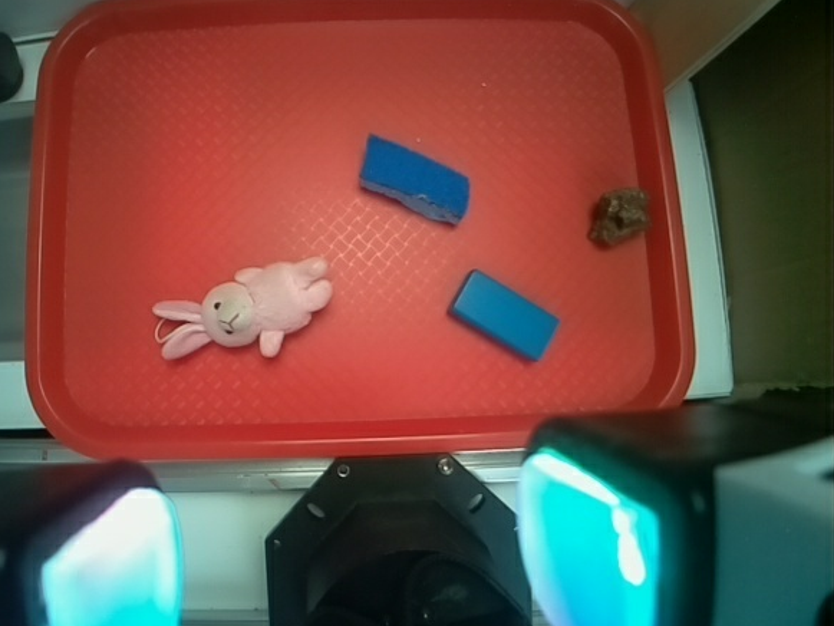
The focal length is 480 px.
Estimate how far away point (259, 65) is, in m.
0.318
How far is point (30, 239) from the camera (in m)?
0.291
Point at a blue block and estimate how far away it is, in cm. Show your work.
Pixel: (505, 316)
Endpoints: (459, 289), (550, 343)
Span in the image = √((550 − 459)² + (343 − 289)²) = 106 px
True span ≈ 6.6 cm
Depth = focal length × true span / span in the image = 480 × 6.6 / 106 = 29.9 cm
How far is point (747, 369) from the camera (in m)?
0.300
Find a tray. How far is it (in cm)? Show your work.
Pixel: (178, 114)
Endpoints: (29, 226), (679, 215)
Span in the image = √((679 − 29)² + (226 − 215)²) = 650 px
True span ≈ 41.8 cm
Depth = focal length × true span / span in the image = 480 × 41.8 / 650 = 30.9 cm
